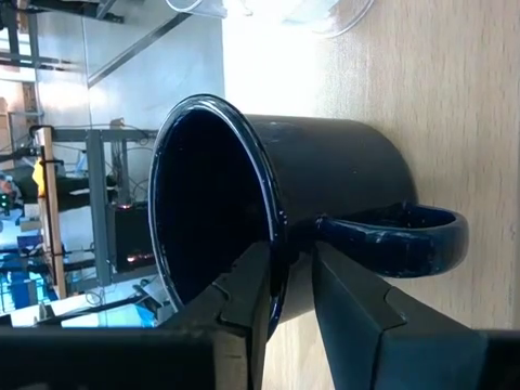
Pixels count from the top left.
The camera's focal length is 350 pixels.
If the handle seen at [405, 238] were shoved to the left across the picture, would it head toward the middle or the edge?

The middle

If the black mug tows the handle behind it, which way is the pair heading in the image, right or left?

Left

